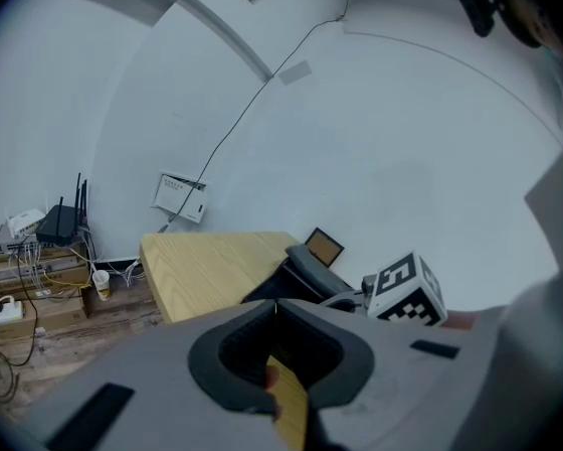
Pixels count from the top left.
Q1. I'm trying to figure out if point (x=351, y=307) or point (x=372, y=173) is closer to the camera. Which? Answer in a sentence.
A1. Point (x=351, y=307) is the nearer one.

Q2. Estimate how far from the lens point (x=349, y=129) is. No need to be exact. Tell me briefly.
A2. 60 cm, roughly.

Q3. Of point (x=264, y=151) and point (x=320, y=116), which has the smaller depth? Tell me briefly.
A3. Point (x=320, y=116), by the look of it.

